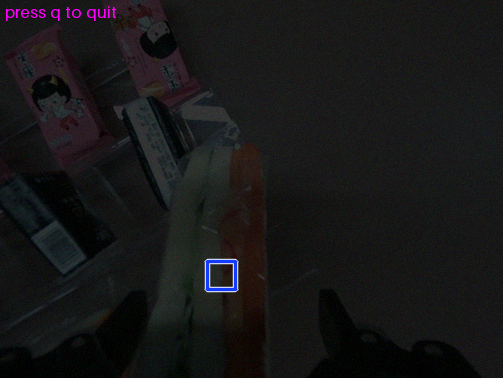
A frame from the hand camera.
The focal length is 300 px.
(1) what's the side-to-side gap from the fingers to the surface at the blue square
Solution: 0.5 centimeters left
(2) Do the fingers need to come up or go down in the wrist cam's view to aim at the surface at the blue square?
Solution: up
